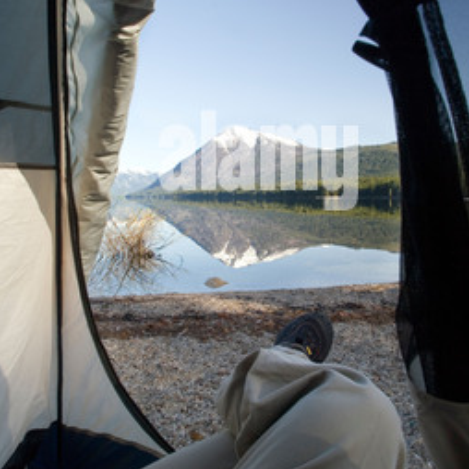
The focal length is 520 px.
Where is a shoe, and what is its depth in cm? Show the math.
Position in the image: (309, 335)
Edges: (277, 335), (333, 336)
Apparent size = sqrt((333 - 277)^2 + (336 - 335)^2) = 56 px
Real size: about 13.0 cm
Depth = focal length * real size / apparent size = 520 * 13.0 / 56 = 120.7 cm
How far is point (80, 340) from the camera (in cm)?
108.7
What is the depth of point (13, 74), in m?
0.946
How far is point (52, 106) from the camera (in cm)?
101.7
